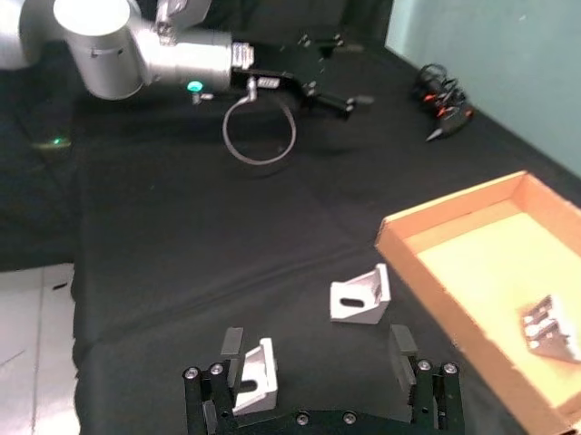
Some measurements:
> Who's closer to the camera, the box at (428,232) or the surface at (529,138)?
The box at (428,232)
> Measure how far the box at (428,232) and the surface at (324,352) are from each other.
17.7 cm
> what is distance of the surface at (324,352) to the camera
27.9 cm
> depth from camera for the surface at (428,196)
42.2 cm
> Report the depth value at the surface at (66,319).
104.4 cm
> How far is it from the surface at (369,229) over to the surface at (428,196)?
10.0 cm
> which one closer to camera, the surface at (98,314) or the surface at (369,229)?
The surface at (98,314)
